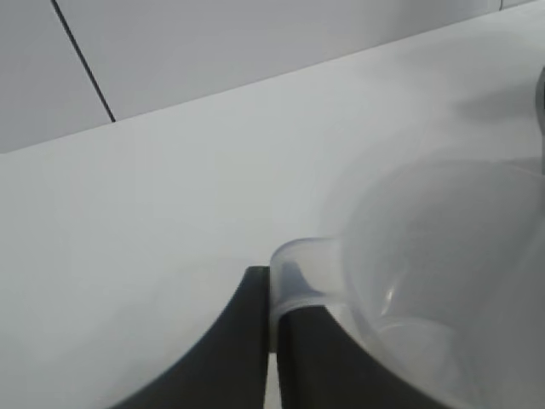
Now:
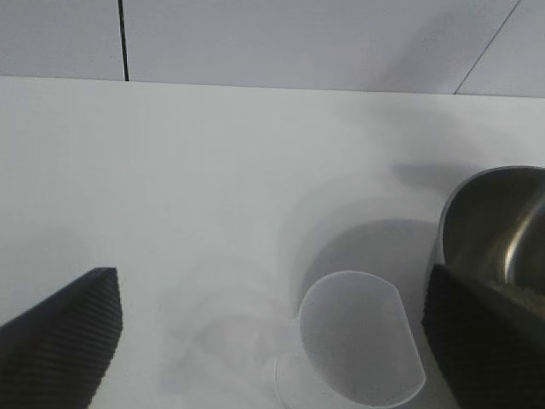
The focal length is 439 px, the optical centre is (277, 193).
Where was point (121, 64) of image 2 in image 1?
[99, 106]
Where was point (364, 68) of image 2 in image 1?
[374, 16]
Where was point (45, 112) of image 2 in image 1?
[27, 180]
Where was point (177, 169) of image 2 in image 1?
[176, 192]
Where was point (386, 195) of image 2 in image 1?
[449, 140]
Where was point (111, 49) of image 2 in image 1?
[82, 92]
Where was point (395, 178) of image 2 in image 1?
[455, 117]
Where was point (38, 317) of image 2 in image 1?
on the gripper
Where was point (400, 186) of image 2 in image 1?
[465, 123]
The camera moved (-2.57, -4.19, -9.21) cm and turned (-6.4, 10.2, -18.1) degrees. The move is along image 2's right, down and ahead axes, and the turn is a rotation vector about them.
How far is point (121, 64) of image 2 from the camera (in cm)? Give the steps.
In image 1: (99, 106)
Lens distortion: small
Without the rotation = (99, 106) rotated by (6.4, -10.2, 18.1) degrees = (43, -28)
Parallax in y = -28 - 64 = -92 px
Pixels from centre = -28 - 193 = -221 px
Depth = (focal length * move down - pixels from centre * move ahead) / parallax = (439 * (-4.19) - (-221) * (-9.21)) / (-92) = (-1839.41 - 2035.41) / (-92) = -3874.82 / (-92) = 42.1 cm
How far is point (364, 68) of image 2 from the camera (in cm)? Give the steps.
In image 1: (374, 16)
Lens distortion: small
Without the rotation = (374, 16) rotated by (6.4, -10.2, 18.1) degrees = (356, -8)
Parallax in y = -8 - 68 = -76 px
Pixels from centre = -8 - 193 = -201 px
Depth = (focal length * move down - pixels from centre * move ahead) / parallax = (439 * (-4.19) - (-201) * (-9.21)) / (-76) = (-1839.41 - 1851.21) / (-76) = -3690.62 / (-76) = 48.6 cm
